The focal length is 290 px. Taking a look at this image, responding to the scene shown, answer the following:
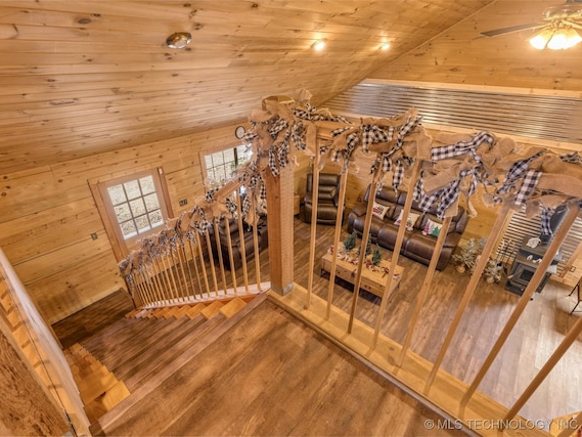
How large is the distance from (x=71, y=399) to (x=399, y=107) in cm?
581

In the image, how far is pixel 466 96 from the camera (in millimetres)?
4609

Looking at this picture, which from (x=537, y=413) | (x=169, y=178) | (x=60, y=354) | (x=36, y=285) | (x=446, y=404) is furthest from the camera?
(x=169, y=178)

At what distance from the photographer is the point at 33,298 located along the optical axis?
3549 millimetres

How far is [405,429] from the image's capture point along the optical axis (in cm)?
115

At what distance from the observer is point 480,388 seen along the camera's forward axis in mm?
3206

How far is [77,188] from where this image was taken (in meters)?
3.73

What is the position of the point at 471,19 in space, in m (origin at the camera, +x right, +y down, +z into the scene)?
(2.60, -2.88, 4.23)

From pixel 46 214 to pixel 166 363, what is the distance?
330 centimetres

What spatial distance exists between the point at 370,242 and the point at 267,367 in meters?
4.38

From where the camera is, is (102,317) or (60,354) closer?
(60,354)

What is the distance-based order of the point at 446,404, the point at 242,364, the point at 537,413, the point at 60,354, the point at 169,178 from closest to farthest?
the point at 446,404
the point at 242,364
the point at 60,354
the point at 537,413
the point at 169,178

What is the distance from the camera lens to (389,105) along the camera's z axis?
5461 millimetres

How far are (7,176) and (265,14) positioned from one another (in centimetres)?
337

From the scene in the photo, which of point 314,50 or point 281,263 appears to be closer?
point 281,263

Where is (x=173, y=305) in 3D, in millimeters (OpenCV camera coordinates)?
(-1345, 989, 3237)

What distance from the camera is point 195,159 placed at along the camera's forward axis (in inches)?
192

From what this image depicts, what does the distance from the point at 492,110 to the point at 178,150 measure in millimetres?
4920

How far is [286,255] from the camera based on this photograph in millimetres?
1673

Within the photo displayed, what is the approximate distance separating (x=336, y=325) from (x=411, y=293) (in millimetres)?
3480

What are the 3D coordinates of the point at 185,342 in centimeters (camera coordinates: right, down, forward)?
(-62, 72, 167)

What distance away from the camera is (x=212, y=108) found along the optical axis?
3760 millimetres

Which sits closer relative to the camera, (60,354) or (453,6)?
(60,354)
